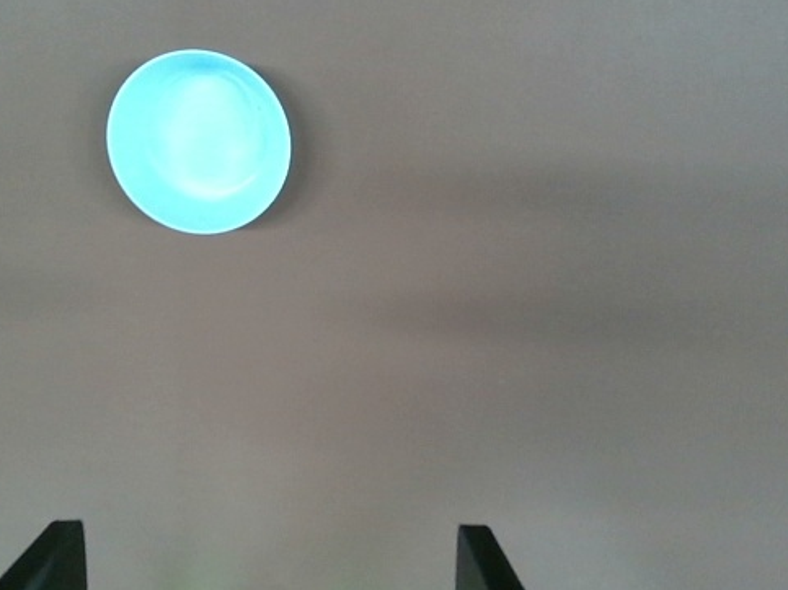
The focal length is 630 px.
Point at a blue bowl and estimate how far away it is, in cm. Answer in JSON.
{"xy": [196, 123], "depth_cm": 45.0}
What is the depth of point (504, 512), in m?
0.594
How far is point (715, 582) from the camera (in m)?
0.634
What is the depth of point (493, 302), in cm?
51.1
